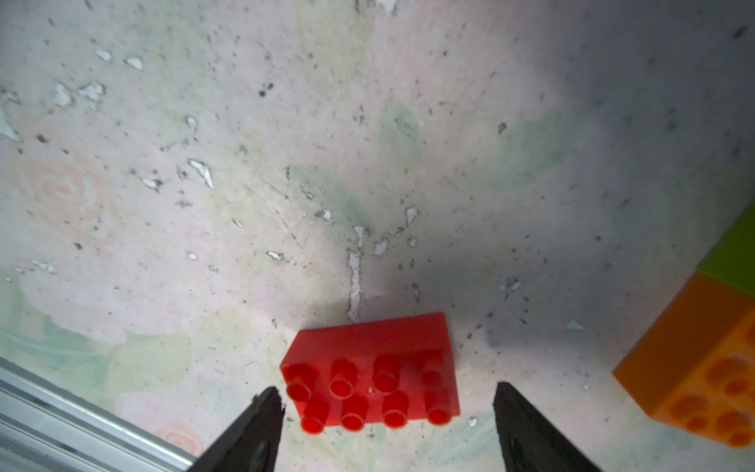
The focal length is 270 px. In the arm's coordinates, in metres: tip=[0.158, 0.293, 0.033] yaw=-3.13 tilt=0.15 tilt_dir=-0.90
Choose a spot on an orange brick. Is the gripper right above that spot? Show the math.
Orange brick: pixel (685, 372)
Spot straight below the gripper: (383, 395)
Gap right in the image: about 0.100 m
Gap up in the image: about 0.014 m
Image right, in the arm's axes = (cos(yaw), sin(yaw)) = (cos(-3.13), sin(-3.13)) = (-1.000, -0.012)
Image up, in the arm's axes = (-sin(yaw), cos(yaw)) = (0.012, -1.000)
Move = gap right * image right + gap up * image up = 0.100 * (-1.000, -0.012) + 0.014 * (0.012, -1.000) = (-0.100, -0.015) m
Goal = tip + move = (0.158, 0.293) + (-0.100, -0.015) = (0.058, 0.278) m
Length of the move = sqrt((-0.100)^2 + (-0.015)^2) = 0.101 m
Lined up (within 0.02 m)? 0.101 >= 0.02, so no
